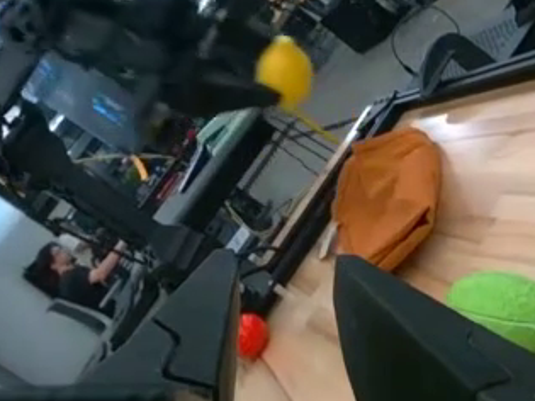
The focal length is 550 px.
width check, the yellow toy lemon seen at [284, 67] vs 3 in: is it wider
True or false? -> False
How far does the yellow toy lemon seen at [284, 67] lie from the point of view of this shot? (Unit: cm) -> The yellow toy lemon seen at [284, 67] sits about 41.7 cm away.
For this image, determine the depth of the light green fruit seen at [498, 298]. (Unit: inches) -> Close to 12.9 in.
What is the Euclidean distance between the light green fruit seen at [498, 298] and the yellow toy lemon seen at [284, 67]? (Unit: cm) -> About 21.6 cm apart.
